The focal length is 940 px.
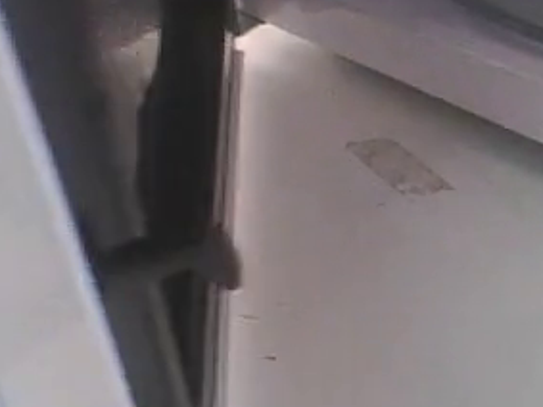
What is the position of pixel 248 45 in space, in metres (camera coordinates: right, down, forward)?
(-0.014, -0.093, 0.566)

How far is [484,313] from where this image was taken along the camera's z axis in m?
0.40

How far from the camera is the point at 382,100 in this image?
1.688 ft

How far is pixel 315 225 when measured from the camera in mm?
447

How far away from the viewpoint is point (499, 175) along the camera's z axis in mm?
466

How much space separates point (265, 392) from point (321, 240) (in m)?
0.09

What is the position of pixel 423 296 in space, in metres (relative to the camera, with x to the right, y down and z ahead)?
(0.063, 0.039, 0.411)

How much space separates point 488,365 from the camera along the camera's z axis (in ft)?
1.25

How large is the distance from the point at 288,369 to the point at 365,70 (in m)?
0.21

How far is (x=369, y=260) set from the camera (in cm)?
42.8

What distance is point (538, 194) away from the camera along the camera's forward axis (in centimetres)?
45.3

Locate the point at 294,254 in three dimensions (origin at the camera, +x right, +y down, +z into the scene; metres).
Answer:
(0.010, 0.023, 0.434)

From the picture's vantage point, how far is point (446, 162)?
0.47 metres

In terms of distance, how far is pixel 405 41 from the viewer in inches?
18.54

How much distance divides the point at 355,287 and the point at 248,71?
176 mm
